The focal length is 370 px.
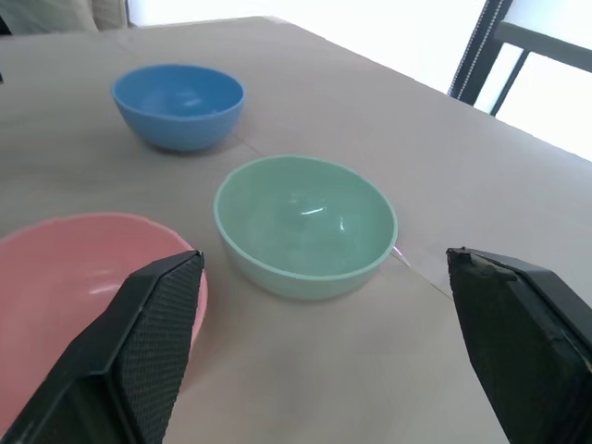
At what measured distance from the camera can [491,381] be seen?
77 mm

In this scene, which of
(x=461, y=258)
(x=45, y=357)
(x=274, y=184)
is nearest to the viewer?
(x=461, y=258)

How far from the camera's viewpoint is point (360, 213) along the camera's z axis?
1.010ft

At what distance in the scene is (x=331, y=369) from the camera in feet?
0.763

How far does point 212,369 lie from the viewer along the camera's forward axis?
0.219m

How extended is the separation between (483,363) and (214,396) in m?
0.170

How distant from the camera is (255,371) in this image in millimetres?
223

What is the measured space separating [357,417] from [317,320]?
6.7 cm

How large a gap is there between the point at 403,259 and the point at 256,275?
144 millimetres

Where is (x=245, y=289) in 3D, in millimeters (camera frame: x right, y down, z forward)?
(-33, 49, 267)

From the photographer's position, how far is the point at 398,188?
1.289 ft

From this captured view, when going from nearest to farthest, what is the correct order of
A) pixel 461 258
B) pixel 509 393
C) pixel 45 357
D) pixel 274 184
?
1. pixel 509 393
2. pixel 461 258
3. pixel 45 357
4. pixel 274 184

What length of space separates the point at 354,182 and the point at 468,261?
8.70 inches

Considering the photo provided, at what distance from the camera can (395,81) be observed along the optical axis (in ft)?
2.193

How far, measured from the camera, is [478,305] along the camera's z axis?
0.083 m

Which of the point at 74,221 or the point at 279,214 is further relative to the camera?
the point at 279,214

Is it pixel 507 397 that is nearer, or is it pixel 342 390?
pixel 507 397

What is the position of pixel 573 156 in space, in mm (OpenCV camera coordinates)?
(411, -95, 519)

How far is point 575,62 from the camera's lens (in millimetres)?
696

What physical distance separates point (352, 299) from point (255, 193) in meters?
0.112

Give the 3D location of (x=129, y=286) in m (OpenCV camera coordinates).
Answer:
(-0.033, 0.013, 0.074)

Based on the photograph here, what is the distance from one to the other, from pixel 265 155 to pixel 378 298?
20.2 cm

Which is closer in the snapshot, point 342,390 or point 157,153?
point 342,390
